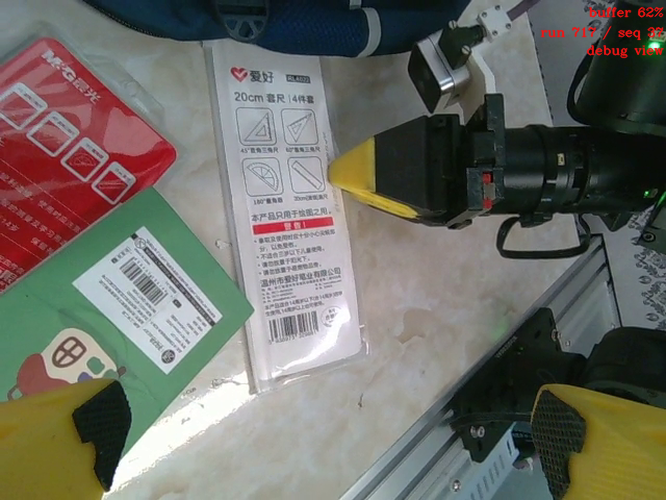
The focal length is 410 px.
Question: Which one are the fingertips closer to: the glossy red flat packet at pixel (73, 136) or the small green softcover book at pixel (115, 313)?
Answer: the small green softcover book

